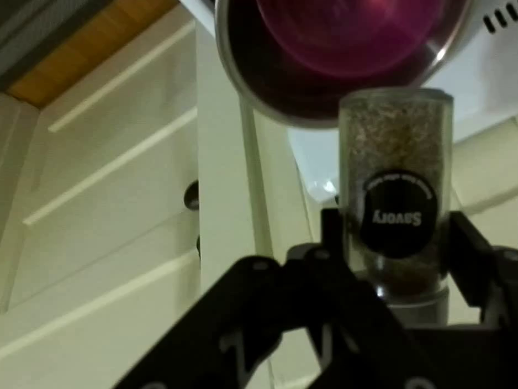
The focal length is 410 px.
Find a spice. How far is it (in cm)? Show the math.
Pixel: (396, 140)
Edges: (340, 205), (449, 207)
Apparent size = √((449 - 340)² + (207 - 205)²) = 109 px
Actual size ≈ 3.9 cm
Depth = focal length · actual size / apparent size = 410 · 3.9 / 109 = 14.7 cm
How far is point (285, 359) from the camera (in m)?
0.401
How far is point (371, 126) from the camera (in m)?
0.137
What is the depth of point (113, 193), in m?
0.959
